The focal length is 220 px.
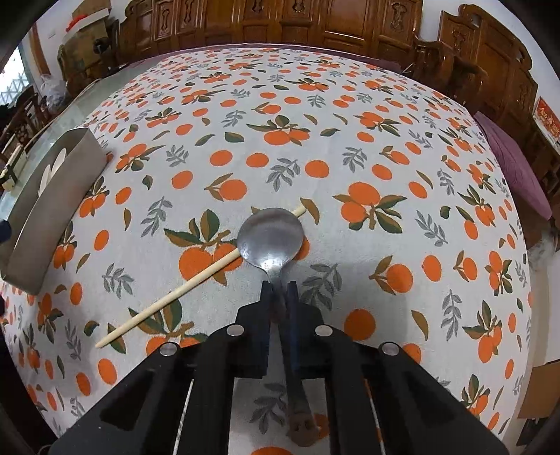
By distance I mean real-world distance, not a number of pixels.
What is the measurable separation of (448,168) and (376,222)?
0.490 ft

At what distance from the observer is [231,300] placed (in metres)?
0.128

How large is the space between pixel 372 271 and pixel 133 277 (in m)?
0.173

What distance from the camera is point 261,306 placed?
0.326ft

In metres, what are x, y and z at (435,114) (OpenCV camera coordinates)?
(0.269, -0.210, 0.253)

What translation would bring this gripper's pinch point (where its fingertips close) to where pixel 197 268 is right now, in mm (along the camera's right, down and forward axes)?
(-55, -14, 8)

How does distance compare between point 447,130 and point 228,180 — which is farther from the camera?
point 447,130

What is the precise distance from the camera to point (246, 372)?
66 mm

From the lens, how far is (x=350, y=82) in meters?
0.276

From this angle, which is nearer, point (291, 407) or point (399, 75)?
point (291, 407)

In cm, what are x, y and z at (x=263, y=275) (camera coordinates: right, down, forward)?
(-1.0, 2.5, 13.5)

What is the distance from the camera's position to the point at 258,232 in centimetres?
14.1

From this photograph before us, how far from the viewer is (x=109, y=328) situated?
0.373ft

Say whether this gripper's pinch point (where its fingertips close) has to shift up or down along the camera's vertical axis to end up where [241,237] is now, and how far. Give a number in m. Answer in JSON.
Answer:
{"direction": "up", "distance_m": 0.036}

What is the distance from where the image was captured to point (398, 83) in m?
0.303

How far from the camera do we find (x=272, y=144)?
0.630ft

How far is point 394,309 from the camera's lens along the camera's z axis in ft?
0.401

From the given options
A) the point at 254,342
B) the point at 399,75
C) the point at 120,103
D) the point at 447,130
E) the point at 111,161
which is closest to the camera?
the point at 254,342

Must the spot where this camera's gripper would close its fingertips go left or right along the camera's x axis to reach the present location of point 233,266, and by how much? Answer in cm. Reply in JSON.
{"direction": "left", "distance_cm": 3.0}

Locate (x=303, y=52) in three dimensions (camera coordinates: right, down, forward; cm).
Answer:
(5.7, -42.8, 36.5)

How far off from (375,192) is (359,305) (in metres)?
0.095

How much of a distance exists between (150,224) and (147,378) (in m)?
0.132

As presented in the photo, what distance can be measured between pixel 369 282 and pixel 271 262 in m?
0.066

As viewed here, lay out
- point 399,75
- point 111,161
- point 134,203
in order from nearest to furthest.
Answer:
point 134,203 < point 111,161 < point 399,75

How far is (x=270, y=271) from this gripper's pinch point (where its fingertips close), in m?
0.016

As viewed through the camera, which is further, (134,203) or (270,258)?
(134,203)

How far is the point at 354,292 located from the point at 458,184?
18.9 cm
